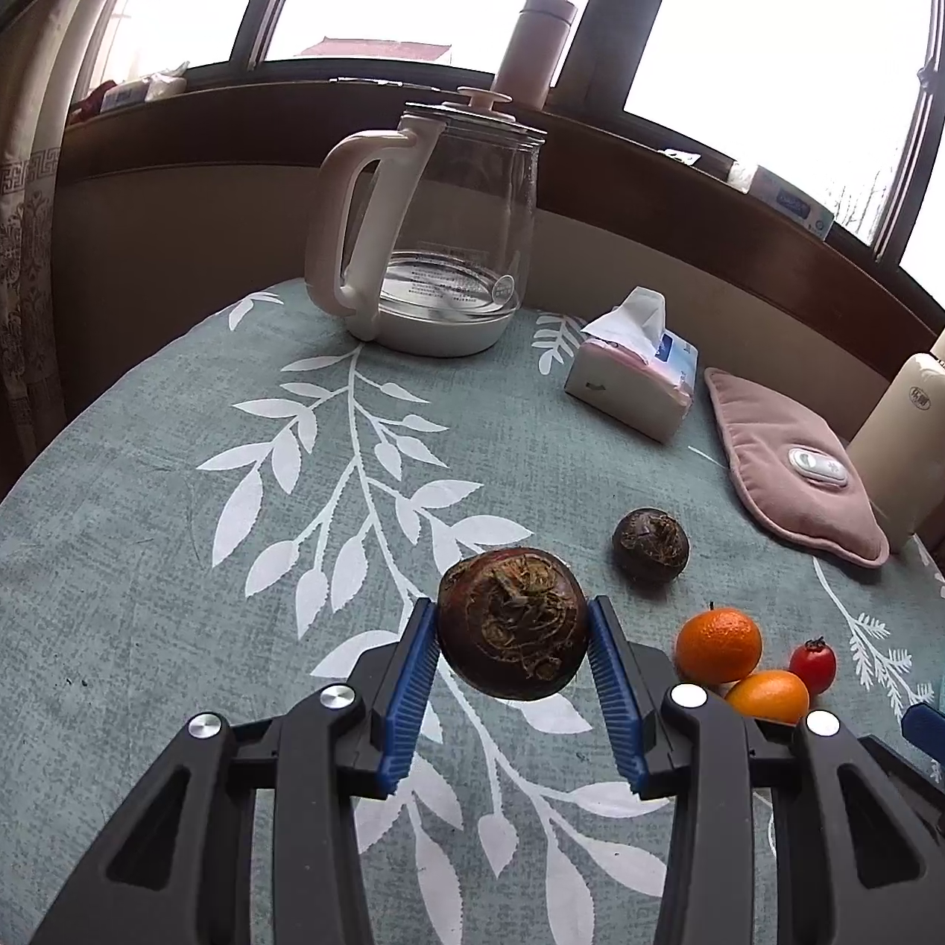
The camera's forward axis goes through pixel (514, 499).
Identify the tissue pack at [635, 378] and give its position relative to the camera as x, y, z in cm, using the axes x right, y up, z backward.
(8.9, 8.3, -31.8)

